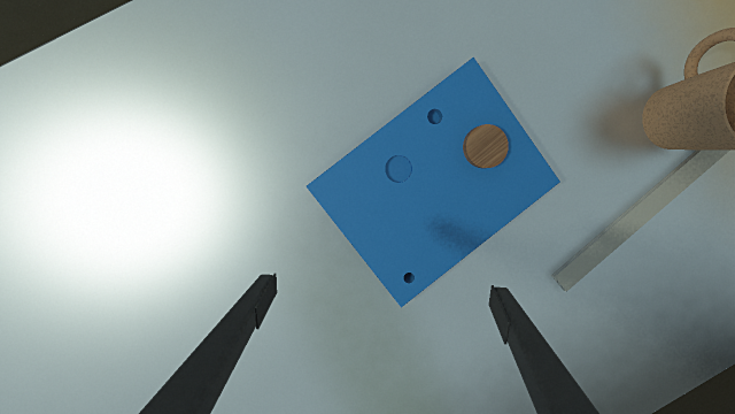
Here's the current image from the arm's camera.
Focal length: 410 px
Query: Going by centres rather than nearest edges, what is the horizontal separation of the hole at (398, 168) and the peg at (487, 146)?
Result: 7.6 cm
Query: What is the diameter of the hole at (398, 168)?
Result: 2.3 cm
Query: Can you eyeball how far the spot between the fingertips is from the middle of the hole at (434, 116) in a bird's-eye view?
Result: 12.0 cm
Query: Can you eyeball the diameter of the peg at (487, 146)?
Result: 3.7 cm
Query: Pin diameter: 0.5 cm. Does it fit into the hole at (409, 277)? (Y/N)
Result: Y
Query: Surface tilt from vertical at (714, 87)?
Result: 2 deg
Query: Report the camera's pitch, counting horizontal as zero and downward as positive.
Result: 83 deg
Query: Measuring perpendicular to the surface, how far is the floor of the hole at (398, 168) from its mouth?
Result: 0.5 cm
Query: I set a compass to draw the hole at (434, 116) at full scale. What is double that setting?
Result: 1.3 cm
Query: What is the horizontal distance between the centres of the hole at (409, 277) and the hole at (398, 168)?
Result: 9.4 cm
